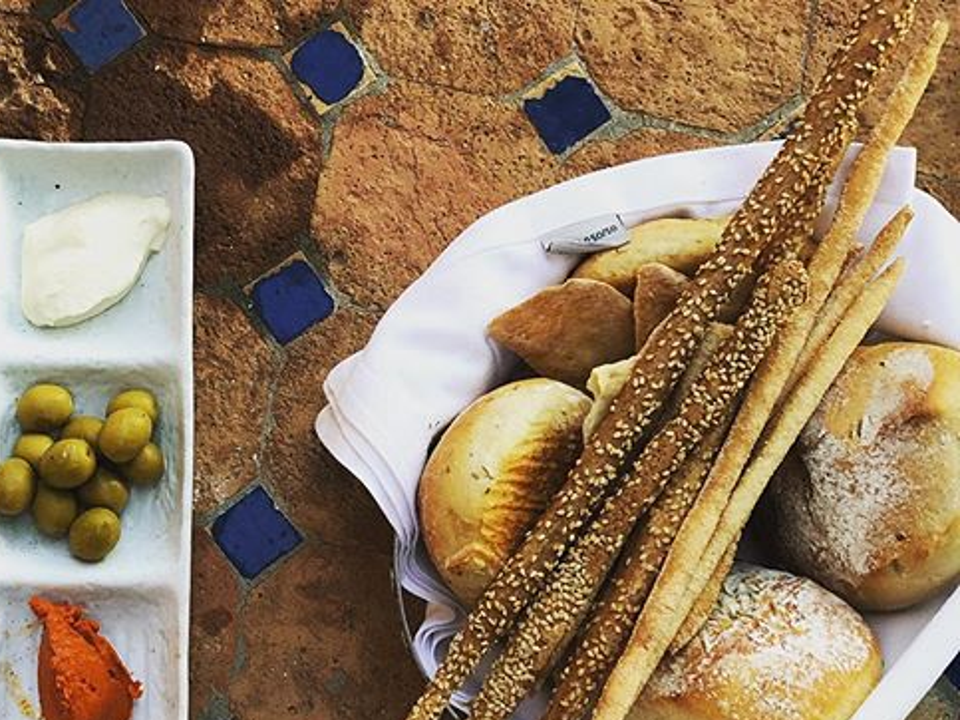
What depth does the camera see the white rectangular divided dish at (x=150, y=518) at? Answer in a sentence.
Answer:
The camera sees the white rectangular divided dish at (x=150, y=518) at a depth of 0.961 meters.
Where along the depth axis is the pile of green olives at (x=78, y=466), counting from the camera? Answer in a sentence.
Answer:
The distance from the camera to the pile of green olives at (x=78, y=466) comes out to 0.933 meters.
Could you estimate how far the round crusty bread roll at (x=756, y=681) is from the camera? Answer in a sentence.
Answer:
Measured from the camera, the round crusty bread roll at (x=756, y=681) is 0.876 meters away.
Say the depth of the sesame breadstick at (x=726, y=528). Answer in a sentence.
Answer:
From the look of it, the sesame breadstick at (x=726, y=528) is 0.882 meters from the camera.
